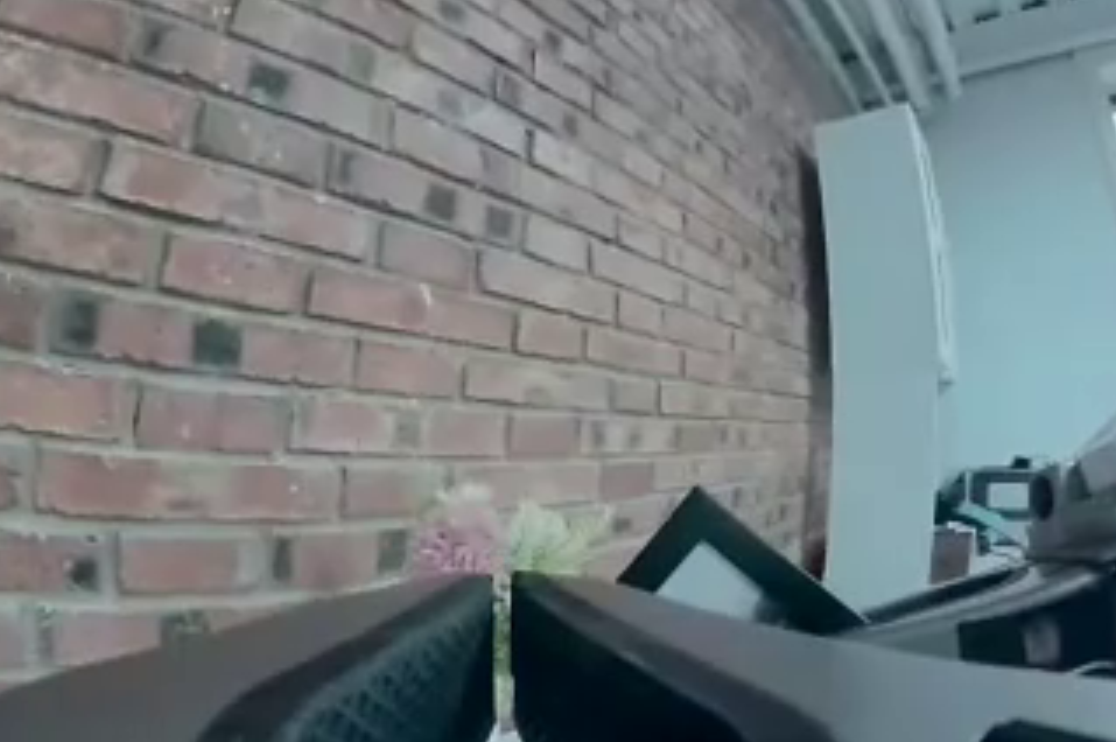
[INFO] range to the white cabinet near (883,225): 116.7 centimetres
